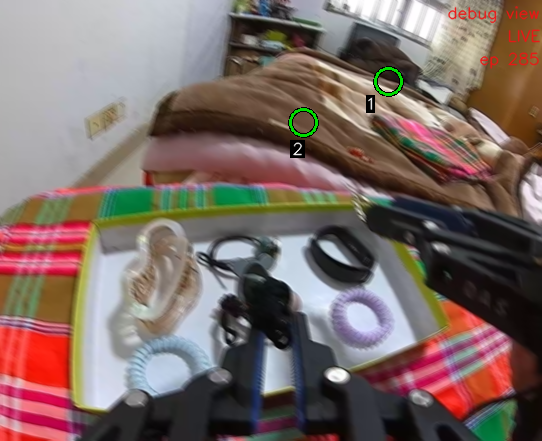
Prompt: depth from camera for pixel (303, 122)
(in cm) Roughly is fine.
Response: 47 centimeters

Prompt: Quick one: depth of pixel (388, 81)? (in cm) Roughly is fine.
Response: 146 centimeters

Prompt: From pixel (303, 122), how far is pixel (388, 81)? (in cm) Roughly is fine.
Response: 139 centimeters

